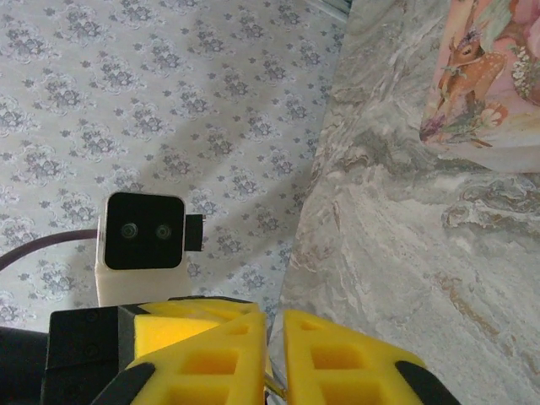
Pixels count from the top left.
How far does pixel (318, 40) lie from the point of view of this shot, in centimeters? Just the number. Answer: 67.6
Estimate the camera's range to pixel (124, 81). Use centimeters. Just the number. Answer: 54.9
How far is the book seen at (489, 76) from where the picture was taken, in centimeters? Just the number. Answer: 21.2
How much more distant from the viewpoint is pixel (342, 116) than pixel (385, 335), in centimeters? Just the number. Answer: 19.6
